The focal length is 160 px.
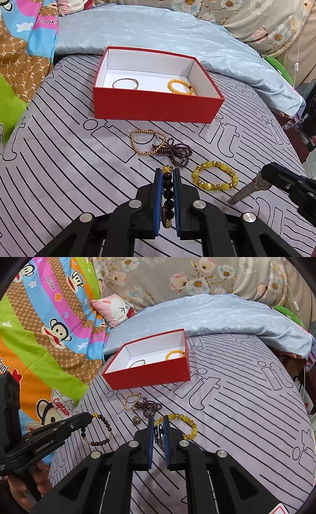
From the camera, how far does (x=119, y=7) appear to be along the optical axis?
80.0 cm

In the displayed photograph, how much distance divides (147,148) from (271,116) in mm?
411

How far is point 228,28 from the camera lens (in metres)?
1.03

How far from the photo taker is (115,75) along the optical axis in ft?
1.21

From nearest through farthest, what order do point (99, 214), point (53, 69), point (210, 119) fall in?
1. point (99, 214)
2. point (210, 119)
3. point (53, 69)

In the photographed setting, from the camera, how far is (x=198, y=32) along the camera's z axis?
0.79m

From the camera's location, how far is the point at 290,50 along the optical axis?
0.90 m

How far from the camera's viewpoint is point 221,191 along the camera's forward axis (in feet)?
0.74

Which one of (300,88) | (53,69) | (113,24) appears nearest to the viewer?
(53,69)

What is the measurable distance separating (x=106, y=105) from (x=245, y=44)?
50.33 inches

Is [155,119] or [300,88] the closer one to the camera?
[155,119]

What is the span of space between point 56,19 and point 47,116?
47.6 centimetres

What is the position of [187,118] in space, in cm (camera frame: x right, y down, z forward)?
(5.5, -1.9, 30.0)

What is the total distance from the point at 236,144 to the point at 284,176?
7.23 inches

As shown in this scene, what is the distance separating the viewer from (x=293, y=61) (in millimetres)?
927

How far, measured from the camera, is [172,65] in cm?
40.2

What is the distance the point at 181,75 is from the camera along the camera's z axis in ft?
1.41

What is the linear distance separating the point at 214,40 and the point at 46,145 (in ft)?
2.90

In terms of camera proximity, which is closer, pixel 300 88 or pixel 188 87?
pixel 188 87

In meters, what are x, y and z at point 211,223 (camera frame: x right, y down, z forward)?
(0.024, 0.043, 0.060)

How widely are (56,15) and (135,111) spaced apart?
59.5 cm

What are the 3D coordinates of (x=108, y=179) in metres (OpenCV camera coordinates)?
(-0.068, 0.069, 0.205)

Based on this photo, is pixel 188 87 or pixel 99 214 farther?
pixel 188 87
